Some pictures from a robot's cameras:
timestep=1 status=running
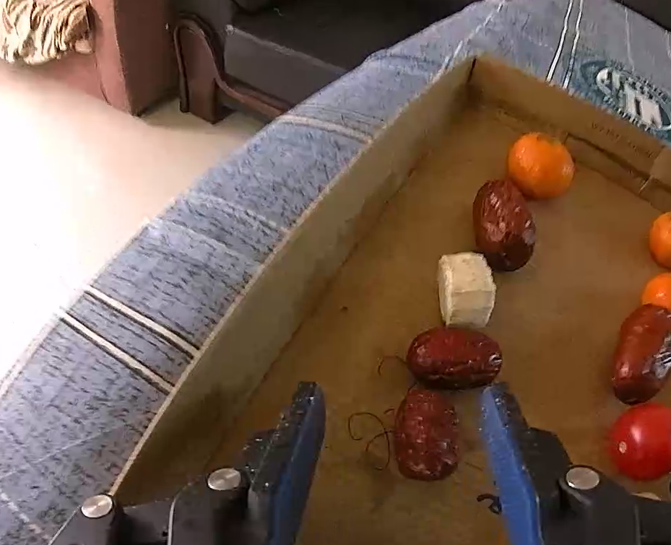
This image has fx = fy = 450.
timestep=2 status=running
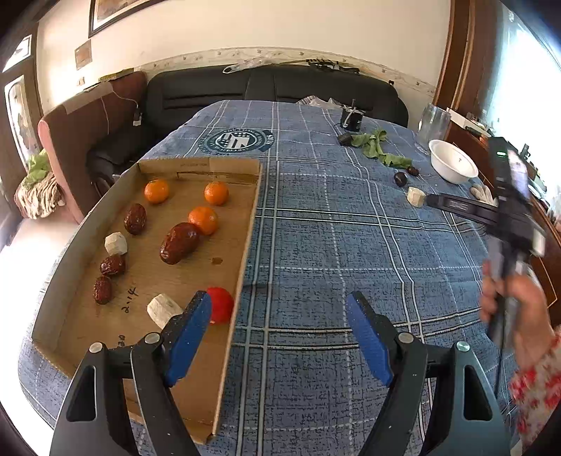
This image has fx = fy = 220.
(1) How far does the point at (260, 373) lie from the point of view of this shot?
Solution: The distance from the camera to the point at (260, 373) is 14 centimetres.
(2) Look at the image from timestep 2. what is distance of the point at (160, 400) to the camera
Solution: The z-distance from the camera to the point at (160, 400) is 4 centimetres.
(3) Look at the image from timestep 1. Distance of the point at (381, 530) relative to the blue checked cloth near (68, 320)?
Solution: The actual distance between the blue checked cloth near (68, 320) and the point at (381, 530) is close to 14 centimetres.
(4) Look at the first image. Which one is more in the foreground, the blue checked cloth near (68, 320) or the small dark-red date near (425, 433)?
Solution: In the comparison between the blue checked cloth near (68, 320) and the small dark-red date near (425, 433), the closer to the camera is the small dark-red date.
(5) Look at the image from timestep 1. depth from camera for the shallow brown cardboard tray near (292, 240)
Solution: The distance from the camera to the shallow brown cardboard tray near (292, 240) is 14 centimetres.
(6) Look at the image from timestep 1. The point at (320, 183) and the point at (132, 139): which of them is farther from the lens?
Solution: Of the point at (320, 183) and the point at (132, 139), the more distant from the viewpoint is the point at (132, 139).
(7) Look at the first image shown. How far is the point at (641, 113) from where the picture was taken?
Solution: The camera sees the point at (641, 113) at a depth of 29 centimetres.
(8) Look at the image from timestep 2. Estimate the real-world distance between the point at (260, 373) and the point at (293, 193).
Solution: As the crow flies, the point at (260, 373) to the point at (293, 193) is 23 centimetres.
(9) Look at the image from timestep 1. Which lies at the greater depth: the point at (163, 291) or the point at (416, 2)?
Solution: Of the point at (163, 291) and the point at (416, 2), the one sitting further away is the point at (416, 2).
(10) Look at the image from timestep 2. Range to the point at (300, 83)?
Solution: The picture puts the point at (300, 83) at a depth of 108 centimetres.
